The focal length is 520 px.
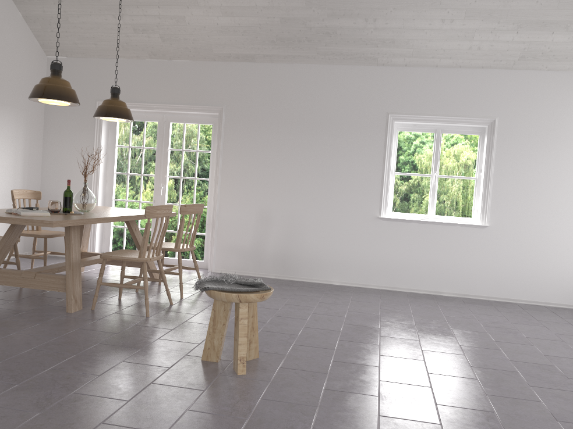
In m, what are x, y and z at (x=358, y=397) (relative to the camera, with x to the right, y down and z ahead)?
(0.39, 0.99, 2.80)

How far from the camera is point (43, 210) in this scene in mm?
4679

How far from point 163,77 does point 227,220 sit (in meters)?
1.99

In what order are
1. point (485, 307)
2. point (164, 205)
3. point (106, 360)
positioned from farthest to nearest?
point (485, 307), point (164, 205), point (106, 360)

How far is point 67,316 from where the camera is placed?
4.01m

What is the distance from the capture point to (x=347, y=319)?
179 inches

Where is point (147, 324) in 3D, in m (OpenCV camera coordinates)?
(-1.06, 0.84, 3.94)

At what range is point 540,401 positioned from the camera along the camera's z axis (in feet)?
9.60

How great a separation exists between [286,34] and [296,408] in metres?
4.50

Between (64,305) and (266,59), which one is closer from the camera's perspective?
(64,305)

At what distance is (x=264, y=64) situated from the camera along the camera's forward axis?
6.33 metres

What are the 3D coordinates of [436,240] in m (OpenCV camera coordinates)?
(1.75, 0.30, 6.02)

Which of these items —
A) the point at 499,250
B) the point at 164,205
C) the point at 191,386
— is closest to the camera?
the point at 191,386

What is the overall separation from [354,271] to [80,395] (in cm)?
407

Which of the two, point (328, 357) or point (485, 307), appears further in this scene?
point (485, 307)

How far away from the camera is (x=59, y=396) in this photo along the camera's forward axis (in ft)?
8.37

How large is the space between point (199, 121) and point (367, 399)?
187 inches

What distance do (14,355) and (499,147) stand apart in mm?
5165

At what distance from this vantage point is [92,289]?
5.02m

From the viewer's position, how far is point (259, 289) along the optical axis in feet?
10.3

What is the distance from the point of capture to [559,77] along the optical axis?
225 inches

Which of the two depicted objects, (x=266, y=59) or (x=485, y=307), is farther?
(x=266, y=59)

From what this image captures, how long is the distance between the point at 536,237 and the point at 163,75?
4.89 meters
